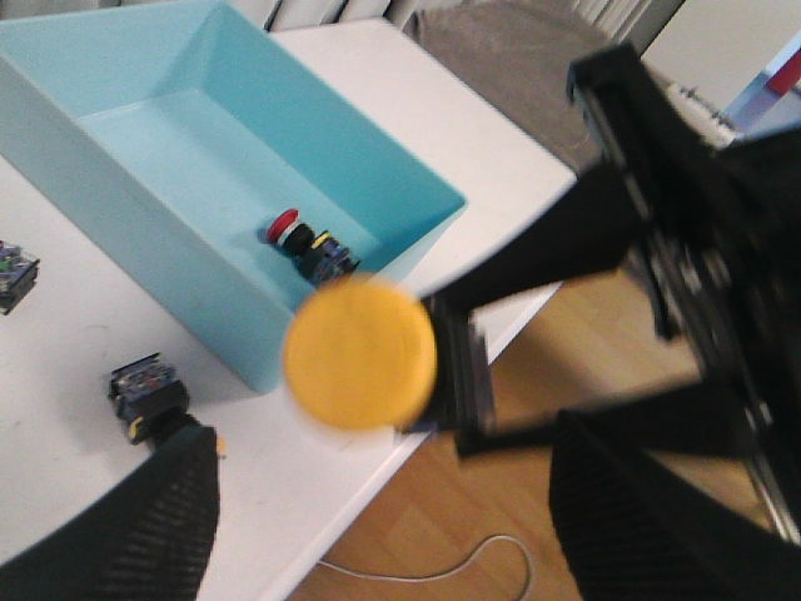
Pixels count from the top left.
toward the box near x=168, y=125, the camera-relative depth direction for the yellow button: farther
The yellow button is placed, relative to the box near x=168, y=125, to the right in this shot.
